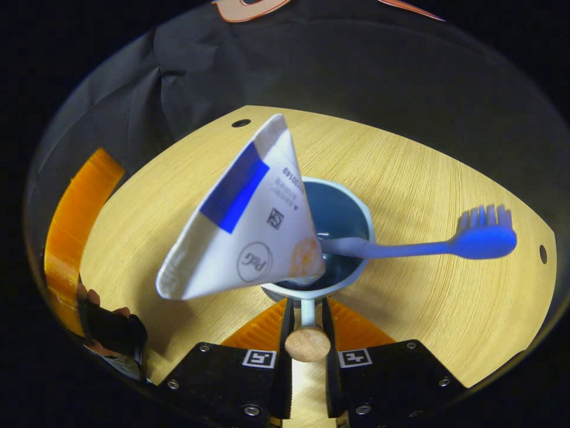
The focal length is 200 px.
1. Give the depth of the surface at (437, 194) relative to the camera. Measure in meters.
0.225 meters
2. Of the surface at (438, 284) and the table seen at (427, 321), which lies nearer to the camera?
the table seen at (427, 321)
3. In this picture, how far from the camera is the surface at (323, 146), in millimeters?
334 millimeters
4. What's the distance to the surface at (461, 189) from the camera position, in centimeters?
22.0 centimeters
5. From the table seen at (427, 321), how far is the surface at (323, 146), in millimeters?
355 millimeters
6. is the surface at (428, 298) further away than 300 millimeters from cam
no
